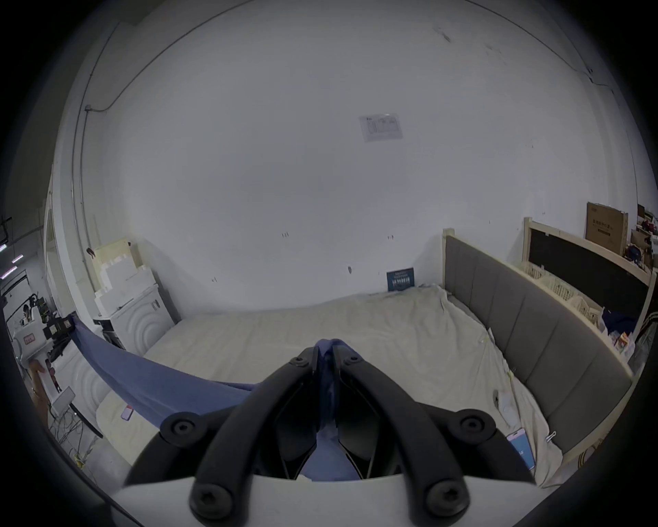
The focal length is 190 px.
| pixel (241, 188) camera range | 104.1 cm |
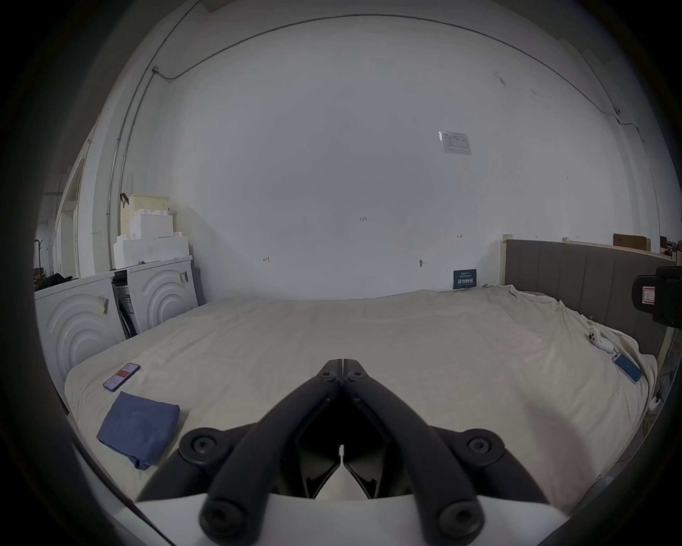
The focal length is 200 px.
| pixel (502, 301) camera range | 75.2 cm |
